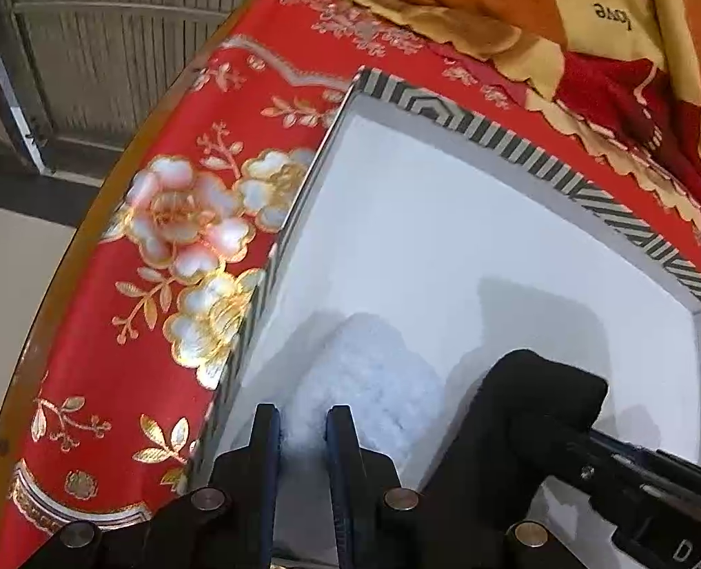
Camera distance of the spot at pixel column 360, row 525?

roughly 7.2 centimeters

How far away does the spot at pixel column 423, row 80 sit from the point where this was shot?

roughly 28.3 centimeters

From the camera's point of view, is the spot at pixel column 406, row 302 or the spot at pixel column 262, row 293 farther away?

the spot at pixel column 406, row 302

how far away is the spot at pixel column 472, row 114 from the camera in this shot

roughly 21.8 centimeters

